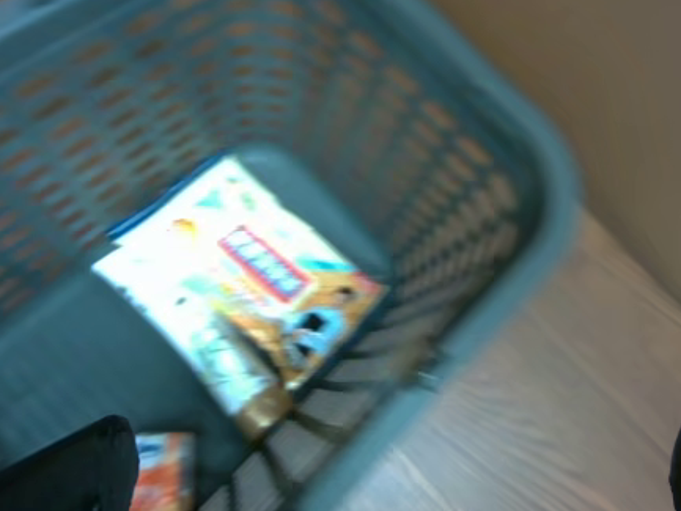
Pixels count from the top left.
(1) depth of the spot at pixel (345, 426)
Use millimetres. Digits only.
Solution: 277
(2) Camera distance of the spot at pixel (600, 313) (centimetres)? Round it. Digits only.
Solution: 58
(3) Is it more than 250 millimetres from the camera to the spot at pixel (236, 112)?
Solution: Yep
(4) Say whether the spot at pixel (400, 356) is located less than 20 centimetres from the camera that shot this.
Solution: Nope
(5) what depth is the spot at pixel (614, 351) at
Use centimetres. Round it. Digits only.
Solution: 57
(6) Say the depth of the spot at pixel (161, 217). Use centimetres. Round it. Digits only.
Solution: 48
